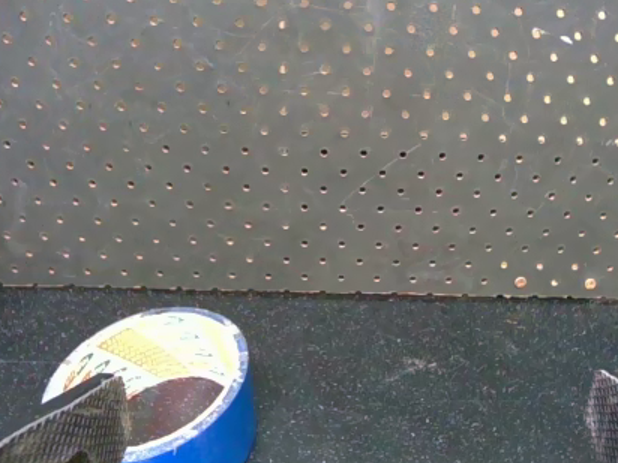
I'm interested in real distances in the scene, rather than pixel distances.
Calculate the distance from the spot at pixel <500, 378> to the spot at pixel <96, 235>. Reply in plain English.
The distance separating the spot at pixel <500, 378> and the spot at pixel <96, 235> is roughly 28.4 cm.

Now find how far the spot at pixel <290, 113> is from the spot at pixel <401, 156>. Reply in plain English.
Measured point to point, the spot at pixel <401, 156> and the spot at pixel <290, 113> are 7.6 cm apart.

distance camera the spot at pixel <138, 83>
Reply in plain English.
The spot at pixel <138, 83> lies at roughly 31.5 cm from the camera.

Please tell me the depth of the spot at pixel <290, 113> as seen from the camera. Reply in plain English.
Along the camera's viewing axis, the spot at pixel <290, 113> is 31.2 cm out.

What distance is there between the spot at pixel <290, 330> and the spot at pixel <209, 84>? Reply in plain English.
The straight-line distance between the spot at pixel <290, 330> and the spot at pixel <209, 84> is 16.5 cm.

